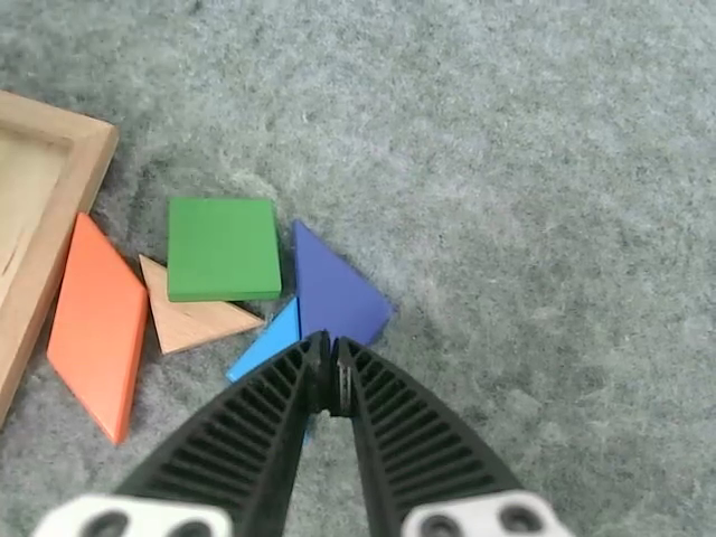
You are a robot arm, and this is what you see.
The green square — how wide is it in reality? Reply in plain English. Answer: I'd say 1.4 inches.
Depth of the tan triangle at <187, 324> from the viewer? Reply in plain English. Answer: That's 6.5 inches.
